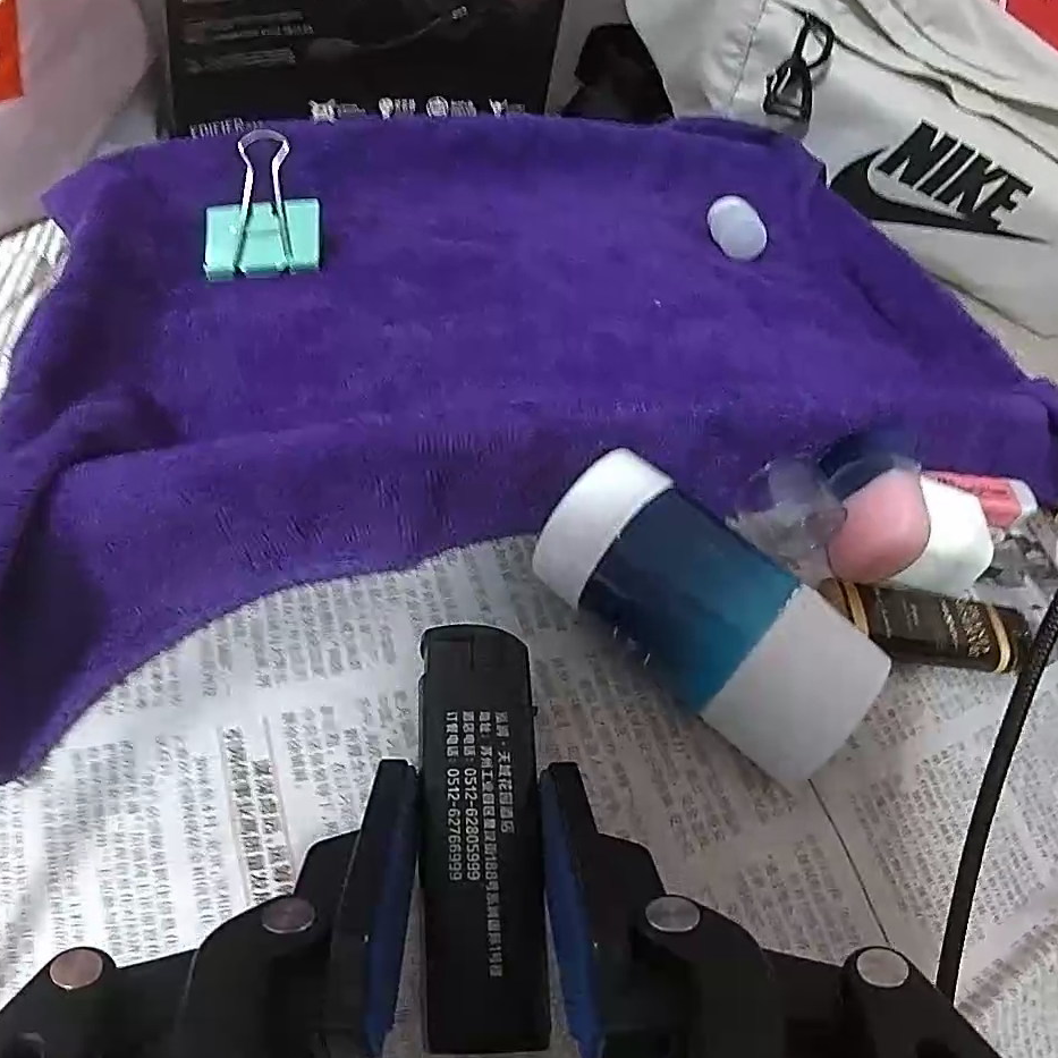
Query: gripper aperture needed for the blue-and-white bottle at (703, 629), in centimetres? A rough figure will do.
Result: 3
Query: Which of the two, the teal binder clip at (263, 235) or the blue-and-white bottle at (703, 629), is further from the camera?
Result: teal binder clip
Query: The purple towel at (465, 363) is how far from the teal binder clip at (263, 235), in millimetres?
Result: 95
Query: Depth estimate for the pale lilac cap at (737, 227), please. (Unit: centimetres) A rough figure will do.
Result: 25
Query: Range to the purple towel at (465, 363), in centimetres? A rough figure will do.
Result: 20
